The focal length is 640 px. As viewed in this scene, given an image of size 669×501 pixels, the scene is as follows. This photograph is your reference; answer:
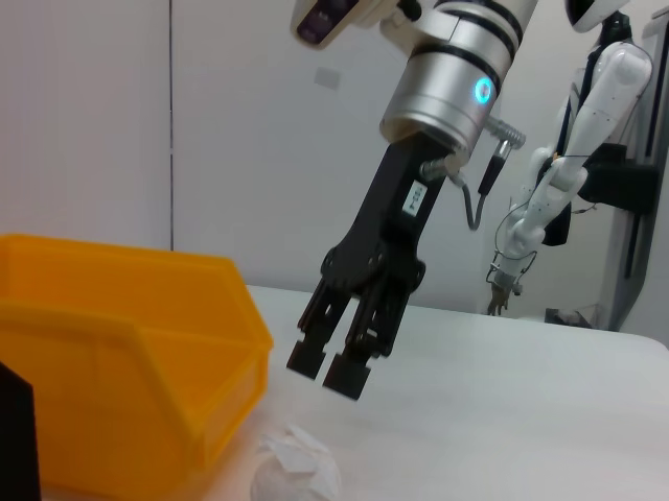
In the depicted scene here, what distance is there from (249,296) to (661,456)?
12.62 inches

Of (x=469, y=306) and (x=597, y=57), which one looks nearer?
(x=469, y=306)

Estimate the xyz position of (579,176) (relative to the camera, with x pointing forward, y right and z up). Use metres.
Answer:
(1.787, 0.700, 0.213)

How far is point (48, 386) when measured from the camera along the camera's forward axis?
360mm

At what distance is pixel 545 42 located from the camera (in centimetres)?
222.0

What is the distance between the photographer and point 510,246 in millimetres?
1931

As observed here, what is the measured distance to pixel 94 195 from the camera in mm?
666

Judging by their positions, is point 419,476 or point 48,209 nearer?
point 419,476

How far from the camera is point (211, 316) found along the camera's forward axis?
46.5cm

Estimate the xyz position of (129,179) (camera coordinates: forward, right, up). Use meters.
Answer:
(0.728, -0.226, 0.085)

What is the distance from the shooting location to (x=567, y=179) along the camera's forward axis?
1.792 metres

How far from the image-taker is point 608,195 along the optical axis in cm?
182.5

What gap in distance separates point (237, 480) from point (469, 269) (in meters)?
0.457

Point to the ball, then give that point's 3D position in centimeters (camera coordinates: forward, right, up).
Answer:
(298,464), at (34.4, -1.6, -11.4)

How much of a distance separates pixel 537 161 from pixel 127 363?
6.367 ft

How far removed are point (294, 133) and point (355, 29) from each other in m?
0.140

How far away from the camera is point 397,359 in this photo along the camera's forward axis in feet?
1.998

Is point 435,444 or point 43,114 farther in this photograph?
point 43,114
